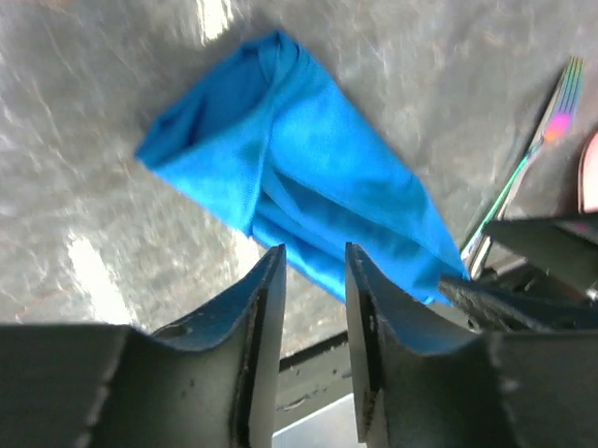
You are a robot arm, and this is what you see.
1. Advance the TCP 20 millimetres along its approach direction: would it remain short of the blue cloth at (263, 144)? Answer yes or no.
Yes.
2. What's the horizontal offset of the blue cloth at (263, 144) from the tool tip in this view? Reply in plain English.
22 millimetres left to line up with the blue cloth at (263, 144).
